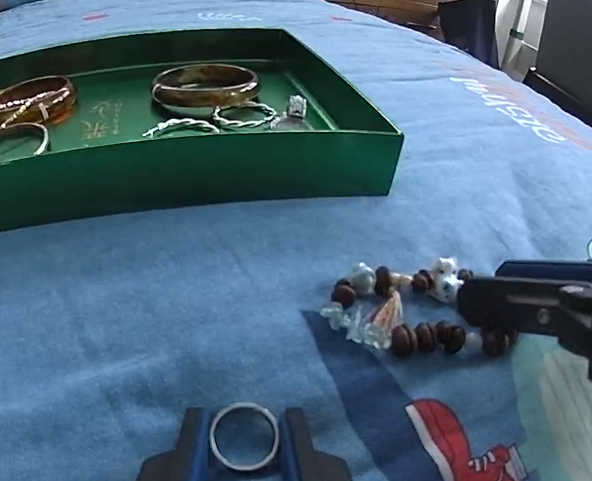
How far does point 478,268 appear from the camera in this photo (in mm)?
181

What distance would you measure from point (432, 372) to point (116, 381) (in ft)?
0.340

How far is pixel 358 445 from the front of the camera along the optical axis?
0.112 meters

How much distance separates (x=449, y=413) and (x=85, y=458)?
113 mm

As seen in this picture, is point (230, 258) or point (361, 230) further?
point (361, 230)

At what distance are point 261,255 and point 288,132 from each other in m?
0.054

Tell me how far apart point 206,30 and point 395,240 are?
0.258 m

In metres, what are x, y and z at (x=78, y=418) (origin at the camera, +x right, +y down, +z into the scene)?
(-0.064, 0.051, 0.105)

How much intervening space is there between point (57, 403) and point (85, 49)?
309mm

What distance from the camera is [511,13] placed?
1.523 m

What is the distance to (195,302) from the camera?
0.469ft

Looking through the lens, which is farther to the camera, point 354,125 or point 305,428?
point 354,125

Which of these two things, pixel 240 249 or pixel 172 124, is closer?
pixel 240 249

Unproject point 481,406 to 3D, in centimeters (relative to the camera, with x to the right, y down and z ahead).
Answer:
(6.5, 5.3, 12.8)

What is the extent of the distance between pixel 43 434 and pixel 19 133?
210 mm

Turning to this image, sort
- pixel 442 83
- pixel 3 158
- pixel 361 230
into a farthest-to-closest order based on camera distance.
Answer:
pixel 442 83 > pixel 3 158 > pixel 361 230

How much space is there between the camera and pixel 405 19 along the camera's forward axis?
1608 millimetres

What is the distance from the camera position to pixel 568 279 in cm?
15.0

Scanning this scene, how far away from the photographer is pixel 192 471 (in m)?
0.079

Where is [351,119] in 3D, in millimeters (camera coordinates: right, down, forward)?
(33, -70, 239)

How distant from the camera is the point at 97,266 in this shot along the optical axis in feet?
0.492

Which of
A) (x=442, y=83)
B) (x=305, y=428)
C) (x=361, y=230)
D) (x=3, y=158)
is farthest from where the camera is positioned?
(x=442, y=83)

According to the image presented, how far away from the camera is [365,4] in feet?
4.927
